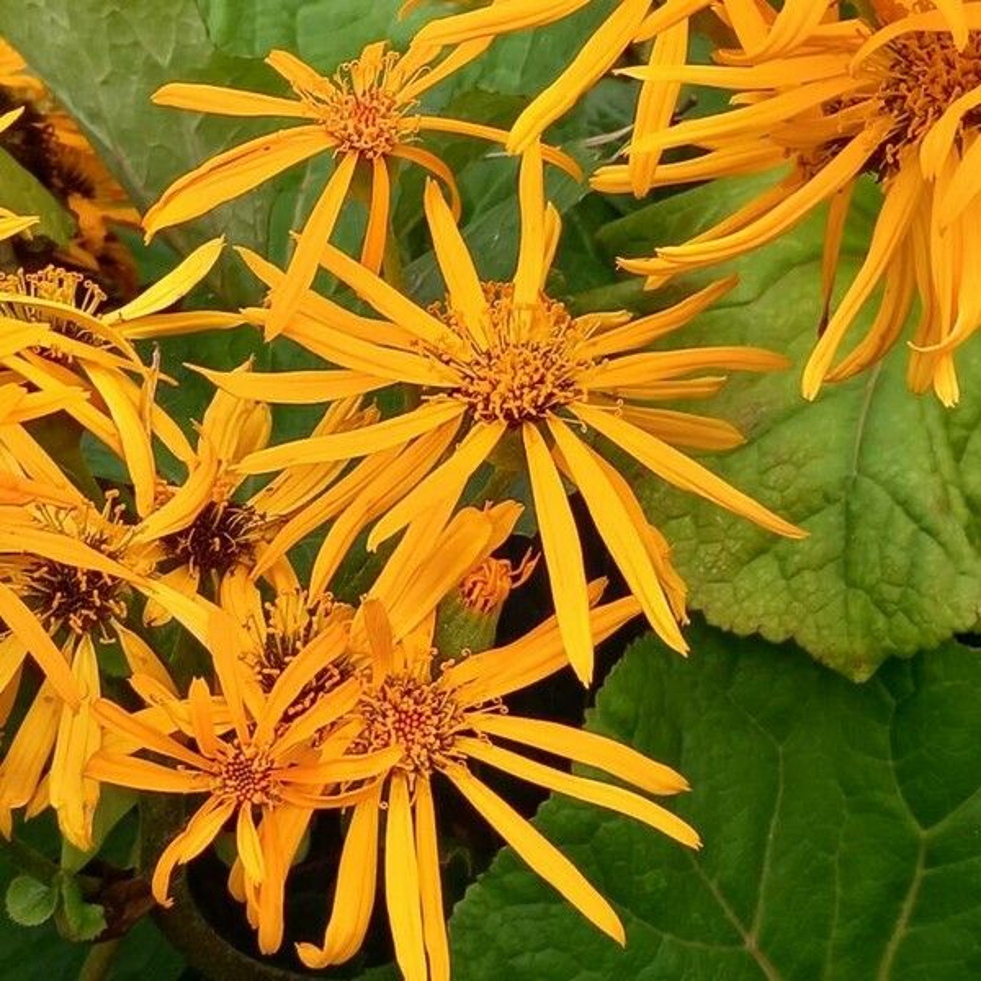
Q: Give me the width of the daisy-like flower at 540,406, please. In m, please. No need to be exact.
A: I'd estimate 0.08 m.
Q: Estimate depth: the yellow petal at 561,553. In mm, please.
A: The camera is 363 mm from the yellow petal at 561,553.
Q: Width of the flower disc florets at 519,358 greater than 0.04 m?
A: Nope.
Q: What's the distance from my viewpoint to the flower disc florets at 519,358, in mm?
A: It's 376 mm away.
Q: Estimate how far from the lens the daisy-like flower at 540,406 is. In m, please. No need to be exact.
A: I'd say 0.37 m.
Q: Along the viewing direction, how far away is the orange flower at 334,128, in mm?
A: About 402 mm.
